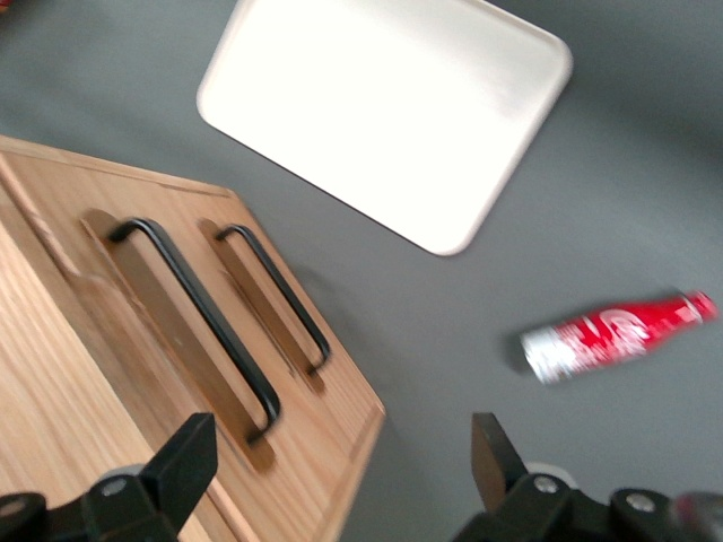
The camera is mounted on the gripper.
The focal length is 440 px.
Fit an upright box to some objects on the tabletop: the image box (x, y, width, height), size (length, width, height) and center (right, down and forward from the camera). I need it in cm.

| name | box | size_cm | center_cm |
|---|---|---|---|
| red bottle | [522, 291, 196, 93] | [19.0, 5.4, 4.8] | [27.2, 6.4, 46.2] |

